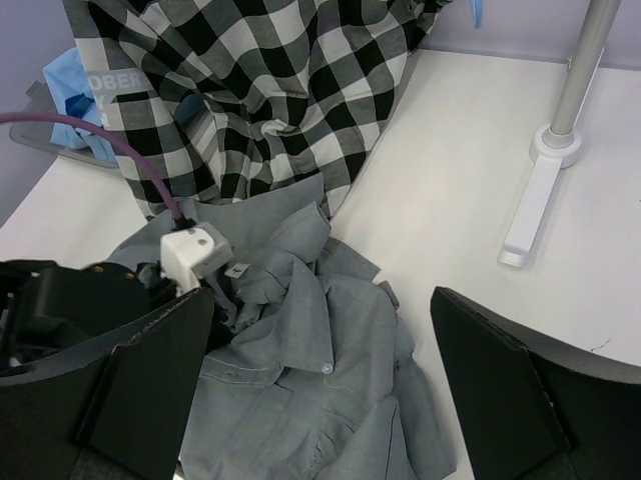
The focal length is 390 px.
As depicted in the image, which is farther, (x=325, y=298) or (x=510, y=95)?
(x=510, y=95)

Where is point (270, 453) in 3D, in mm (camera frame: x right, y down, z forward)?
(-57, 224, 416)

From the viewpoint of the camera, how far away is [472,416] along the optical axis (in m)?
0.110

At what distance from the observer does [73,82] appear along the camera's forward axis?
64.7cm

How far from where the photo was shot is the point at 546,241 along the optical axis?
18.43 inches

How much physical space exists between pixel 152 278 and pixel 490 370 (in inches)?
13.99

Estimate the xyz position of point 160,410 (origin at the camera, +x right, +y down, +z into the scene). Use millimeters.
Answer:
(-44, 44, 104)

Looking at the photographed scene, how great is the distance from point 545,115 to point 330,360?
1.477 feet

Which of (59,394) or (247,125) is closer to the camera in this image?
(59,394)

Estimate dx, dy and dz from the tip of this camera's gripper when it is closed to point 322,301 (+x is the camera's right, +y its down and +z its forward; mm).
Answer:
(-1, 45, 294)

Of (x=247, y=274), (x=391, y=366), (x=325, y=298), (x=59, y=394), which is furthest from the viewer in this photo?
(x=247, y=274)

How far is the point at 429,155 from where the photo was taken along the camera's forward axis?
1.838 feet

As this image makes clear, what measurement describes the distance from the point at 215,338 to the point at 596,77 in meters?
0.626

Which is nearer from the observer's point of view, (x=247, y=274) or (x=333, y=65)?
(x=247, y=274)

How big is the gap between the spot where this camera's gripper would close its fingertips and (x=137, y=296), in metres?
0.197

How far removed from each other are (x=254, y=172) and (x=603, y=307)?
0.481m

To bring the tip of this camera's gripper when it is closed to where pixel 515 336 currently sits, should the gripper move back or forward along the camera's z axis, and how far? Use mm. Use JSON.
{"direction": "back", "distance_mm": 56}

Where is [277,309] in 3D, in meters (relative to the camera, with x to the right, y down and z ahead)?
(-0.053, 0.075, 0.450)

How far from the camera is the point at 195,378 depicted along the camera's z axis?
13.2 centimetres

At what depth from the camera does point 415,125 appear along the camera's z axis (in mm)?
589

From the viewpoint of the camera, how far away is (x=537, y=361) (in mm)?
78

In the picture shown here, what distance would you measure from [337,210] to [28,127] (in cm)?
58.6

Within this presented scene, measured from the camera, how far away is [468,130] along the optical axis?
0.563m

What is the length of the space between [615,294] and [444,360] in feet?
1.317

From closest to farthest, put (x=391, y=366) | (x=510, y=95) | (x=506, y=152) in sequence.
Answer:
(x=391, y=366) < (x=506, y=152) < (x=510, y=95)

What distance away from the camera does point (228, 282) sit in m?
0.484

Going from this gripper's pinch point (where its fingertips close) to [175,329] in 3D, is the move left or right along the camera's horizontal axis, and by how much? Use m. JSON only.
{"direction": "left", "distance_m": 0.042}
